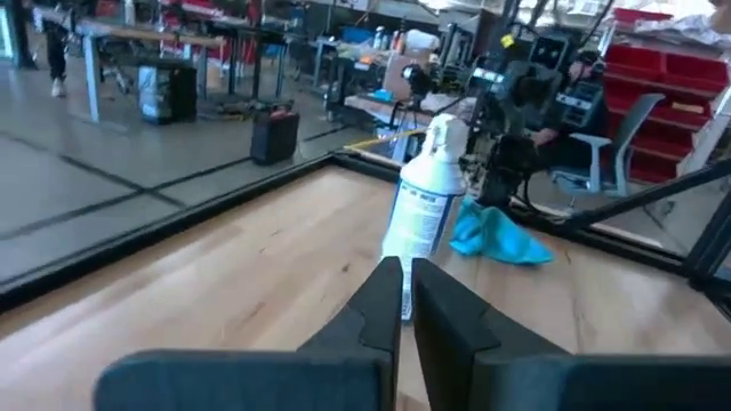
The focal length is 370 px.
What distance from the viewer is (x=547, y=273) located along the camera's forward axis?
0.591 metres

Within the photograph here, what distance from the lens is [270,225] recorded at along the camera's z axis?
22.28 inches

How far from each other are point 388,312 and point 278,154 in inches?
131.83

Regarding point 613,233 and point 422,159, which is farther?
point 613,233

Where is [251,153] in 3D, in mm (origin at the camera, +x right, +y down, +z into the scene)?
(-1005, -476, 3202)

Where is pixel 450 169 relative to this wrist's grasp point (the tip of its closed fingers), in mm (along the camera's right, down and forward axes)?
(68, -56, 242)

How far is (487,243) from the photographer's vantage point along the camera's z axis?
615mm

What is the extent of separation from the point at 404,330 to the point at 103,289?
0.403 metres

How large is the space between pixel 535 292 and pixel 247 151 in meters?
3.214

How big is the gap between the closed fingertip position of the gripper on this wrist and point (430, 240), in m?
0.262

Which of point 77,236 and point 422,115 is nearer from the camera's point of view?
point 77,236

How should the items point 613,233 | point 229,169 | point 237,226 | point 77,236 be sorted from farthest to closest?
point 229,169, point 77,236, point 613,233, point 237,226

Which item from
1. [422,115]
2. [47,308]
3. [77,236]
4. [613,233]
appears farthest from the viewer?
[422,115]

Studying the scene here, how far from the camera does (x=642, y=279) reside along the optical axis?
64.3 centimetres

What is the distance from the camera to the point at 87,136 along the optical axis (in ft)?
9.554

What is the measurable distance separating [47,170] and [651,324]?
118.77 inches

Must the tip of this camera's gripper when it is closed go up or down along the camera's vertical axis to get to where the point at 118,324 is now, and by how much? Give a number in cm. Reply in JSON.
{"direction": "down", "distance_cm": 9.0}

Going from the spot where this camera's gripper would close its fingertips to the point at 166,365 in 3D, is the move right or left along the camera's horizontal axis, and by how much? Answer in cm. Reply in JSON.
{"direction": "left", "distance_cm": 3.0}

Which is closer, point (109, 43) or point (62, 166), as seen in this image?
point (62, 166)

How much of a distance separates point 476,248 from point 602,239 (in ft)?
0.982

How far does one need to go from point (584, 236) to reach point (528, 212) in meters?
0.111

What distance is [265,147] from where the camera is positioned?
313.1 centimetres

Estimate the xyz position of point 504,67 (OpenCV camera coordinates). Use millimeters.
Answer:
(206, -212, 556)

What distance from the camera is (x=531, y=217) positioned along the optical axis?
0.738 meters

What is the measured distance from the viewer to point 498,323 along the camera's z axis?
6.6cm

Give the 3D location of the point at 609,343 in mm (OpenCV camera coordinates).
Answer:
(299, 167, 453)

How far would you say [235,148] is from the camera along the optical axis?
3345mm
